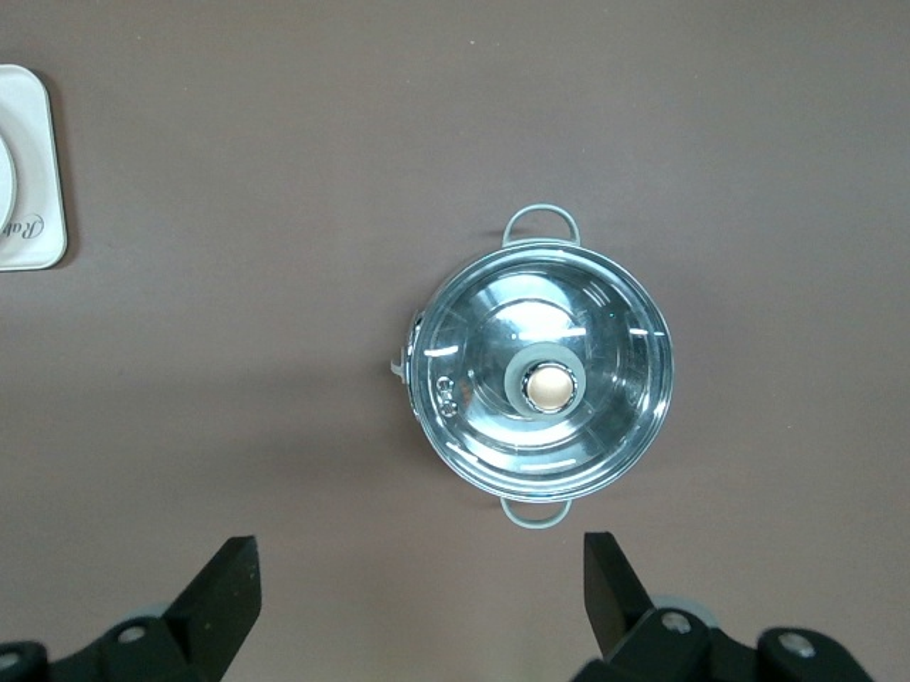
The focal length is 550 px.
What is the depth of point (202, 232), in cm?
61.9
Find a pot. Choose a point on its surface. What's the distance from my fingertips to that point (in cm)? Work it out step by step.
Where the fingertips would meet: pixel (422, 543), depth ≈ 16.4 cm
Pot: pixel (535, 368), depth ≈ 46.4 cm
Forward = object depth - fingertip depth = 46.4 - 16.4 = 30.0 cm
Right of the fingertips ≈ 7.5 cm
Down from the fingertips ≈ -3.8 cm
Distance = √(forward² + right² + down²) = √(30.0² + 7.5² + (-3.8)²) = 31.2 cm
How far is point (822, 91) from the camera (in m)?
0.594
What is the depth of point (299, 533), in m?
0.656
